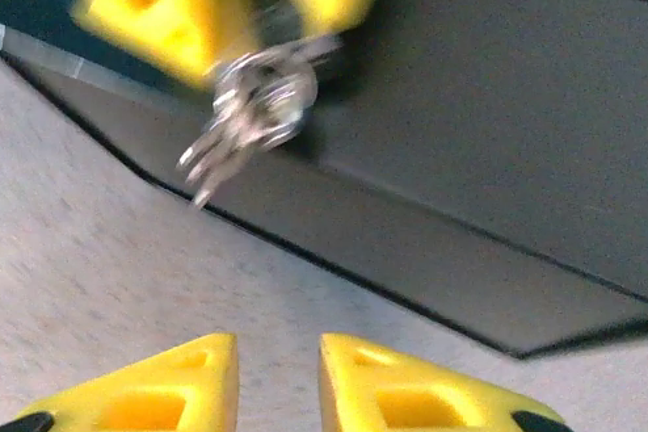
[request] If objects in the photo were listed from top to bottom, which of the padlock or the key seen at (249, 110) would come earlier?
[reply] The padlock
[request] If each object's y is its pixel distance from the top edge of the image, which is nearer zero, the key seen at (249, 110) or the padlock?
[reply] The padlock
